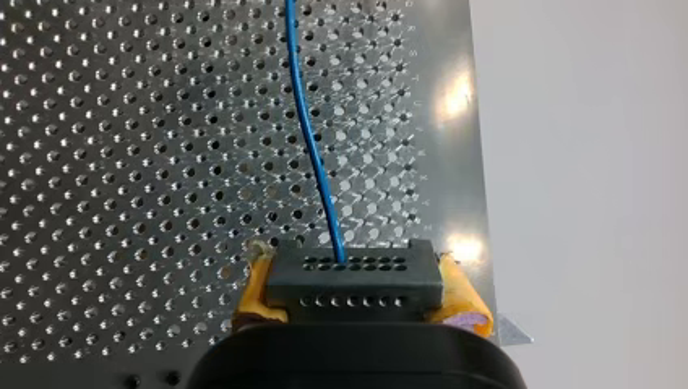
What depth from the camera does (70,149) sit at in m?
0.37

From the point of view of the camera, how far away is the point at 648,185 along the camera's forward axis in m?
0.41

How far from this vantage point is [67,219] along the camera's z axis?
37.1cm

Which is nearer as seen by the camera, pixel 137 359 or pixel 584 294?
pixel 137 359

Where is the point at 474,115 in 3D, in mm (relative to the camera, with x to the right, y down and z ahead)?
(103, -74, 393)

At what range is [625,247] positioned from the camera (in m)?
0.41

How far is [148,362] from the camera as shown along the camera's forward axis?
371mm

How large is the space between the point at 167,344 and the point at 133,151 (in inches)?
5.91

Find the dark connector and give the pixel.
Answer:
(354,281)

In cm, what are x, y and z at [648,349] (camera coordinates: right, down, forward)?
(25.5, 11.9, 41.3)

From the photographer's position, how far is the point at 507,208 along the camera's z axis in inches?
15.85

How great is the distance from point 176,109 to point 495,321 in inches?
11.81

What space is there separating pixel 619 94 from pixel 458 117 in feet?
0.46

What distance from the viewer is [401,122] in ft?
1.28

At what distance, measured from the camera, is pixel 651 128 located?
1.350 feet

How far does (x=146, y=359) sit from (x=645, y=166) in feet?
1.41
